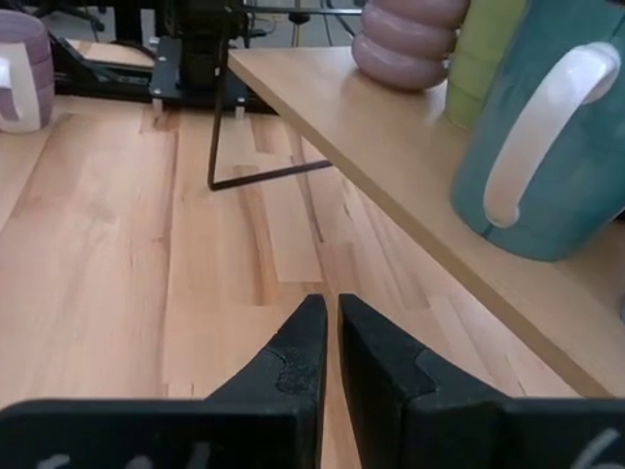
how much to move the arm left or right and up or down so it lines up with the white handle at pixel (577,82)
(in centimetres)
Right: 8.7cm, then up: 5.5cm

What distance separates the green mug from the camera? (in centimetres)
27.9cm

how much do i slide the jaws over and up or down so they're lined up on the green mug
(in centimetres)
Right: 11.5cm, then up: 9.0cm

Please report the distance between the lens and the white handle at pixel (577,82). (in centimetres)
14.4cm

